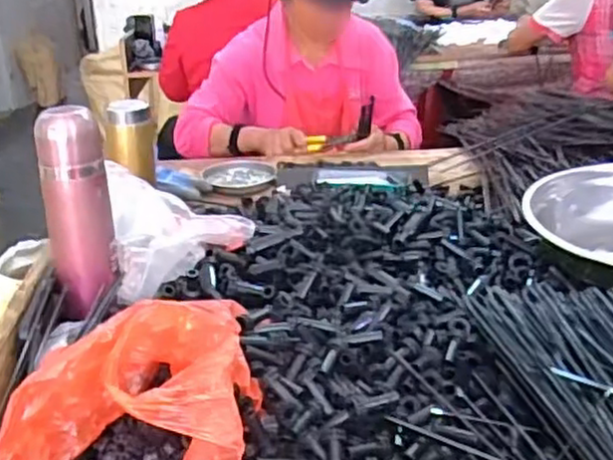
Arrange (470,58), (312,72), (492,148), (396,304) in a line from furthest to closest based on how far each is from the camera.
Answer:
1. (470,58)
2. (312,72)
3. (492,148)
4. (396,304)

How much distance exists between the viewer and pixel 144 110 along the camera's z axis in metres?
0.958

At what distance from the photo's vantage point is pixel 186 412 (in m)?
0.462

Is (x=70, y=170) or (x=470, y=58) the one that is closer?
(x=70, y=170)

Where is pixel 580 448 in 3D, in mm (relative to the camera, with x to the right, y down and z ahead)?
(187, 149, 498)

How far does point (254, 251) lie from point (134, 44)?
1.903 metres

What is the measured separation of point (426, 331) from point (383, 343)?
4.7 cm

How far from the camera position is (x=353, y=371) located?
0.587 meters

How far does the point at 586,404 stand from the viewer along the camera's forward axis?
20.61 inches

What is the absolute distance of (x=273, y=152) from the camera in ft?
4.620

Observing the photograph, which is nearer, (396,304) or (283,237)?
(396,304)

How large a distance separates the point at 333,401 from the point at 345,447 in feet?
0.151

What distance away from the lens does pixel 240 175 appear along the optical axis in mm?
1264

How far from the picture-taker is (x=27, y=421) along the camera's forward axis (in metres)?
0.500

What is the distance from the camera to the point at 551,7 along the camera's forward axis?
2128mm

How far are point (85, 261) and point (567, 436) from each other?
468 millimetres

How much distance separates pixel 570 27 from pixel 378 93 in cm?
81.9

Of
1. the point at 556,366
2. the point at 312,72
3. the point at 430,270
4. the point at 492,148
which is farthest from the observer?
the point at 312,72

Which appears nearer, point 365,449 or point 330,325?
point 365,449

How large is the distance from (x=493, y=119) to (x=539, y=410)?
94.1 centimetres

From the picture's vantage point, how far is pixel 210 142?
1537 mm

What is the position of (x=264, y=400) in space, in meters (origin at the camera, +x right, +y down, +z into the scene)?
(-0.033, 0.131, 0.540)

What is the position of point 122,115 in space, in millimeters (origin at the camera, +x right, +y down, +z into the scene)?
(-250, -156, 950)
